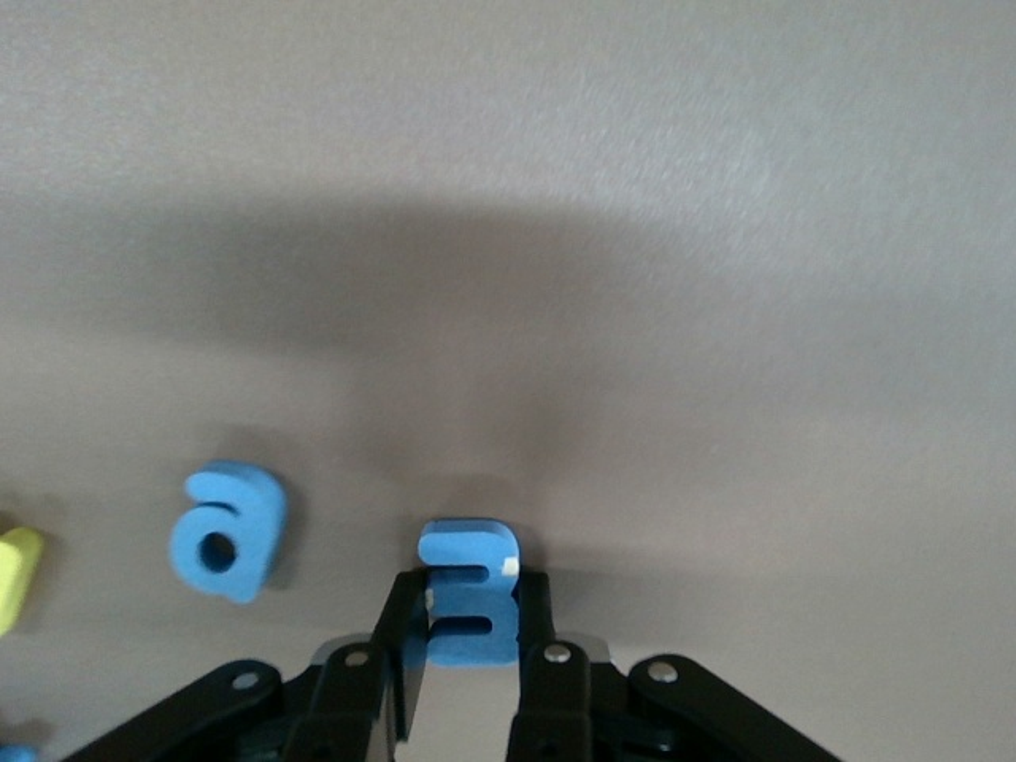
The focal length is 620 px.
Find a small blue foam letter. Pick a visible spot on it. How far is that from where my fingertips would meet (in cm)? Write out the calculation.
Where the fingertips would meet: pixel (470, 607), depth ≈ 16.4 cm
Small blue foam letter: pixel (224, 543), depth ≈ 15.5 cm
Ahead = object depth - fingertip depth = 15.5 - 16.4 = -0.9 cm
Right of the fingertips ≈ -6.2 cm
Down from the fingertips ≈ -1.9 cm
Distance = sqrt(ahead^2 + right^2 + down^2) = sqrt((-0.9)^2 + (-6.2)^2 + (-1.9)^2) = 6.5 cm
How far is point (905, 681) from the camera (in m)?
0.16
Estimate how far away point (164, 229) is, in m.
0.14
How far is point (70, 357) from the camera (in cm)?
14.4
